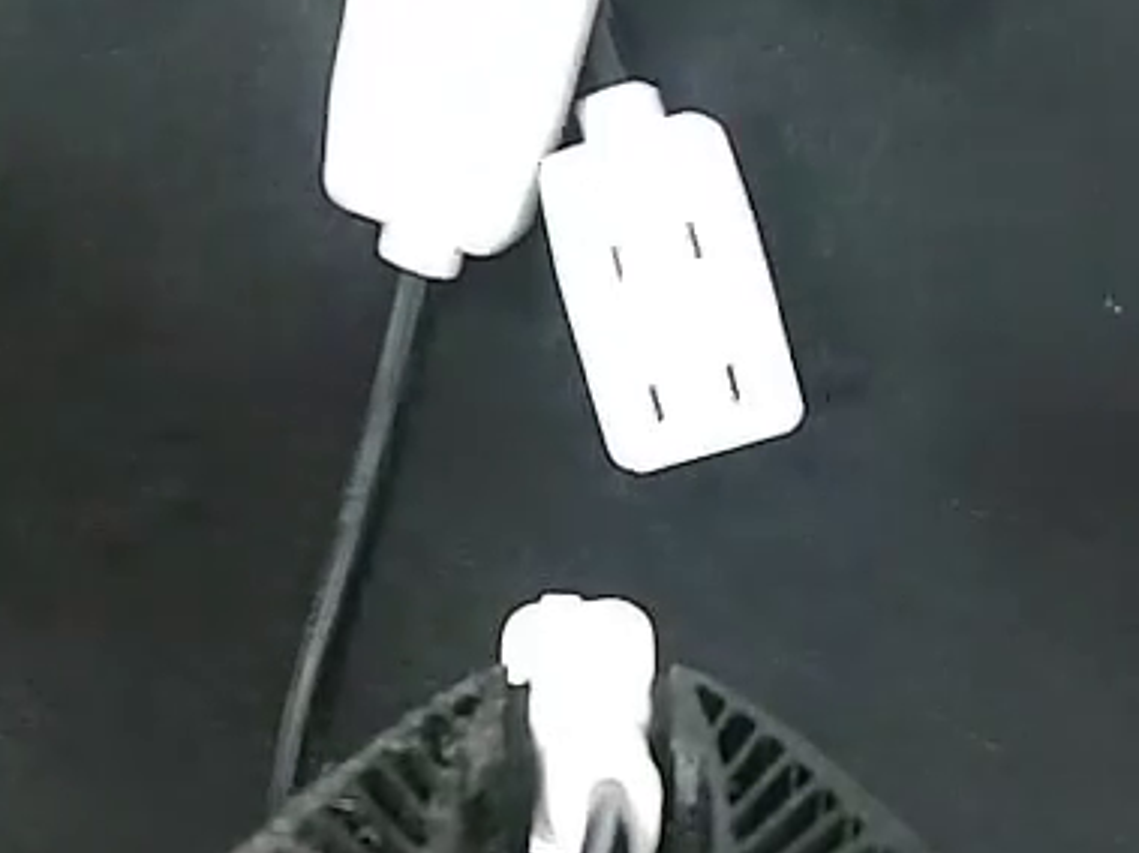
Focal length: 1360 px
Using pixel coordinates with the origin at the top-left corner, does the slotted socket have a smaller x value than the white block at (458, 79)?
no
Which direction, left or right in the image, do you nudge the white block at (458, 79) to move it nearer the slotted socket?
right
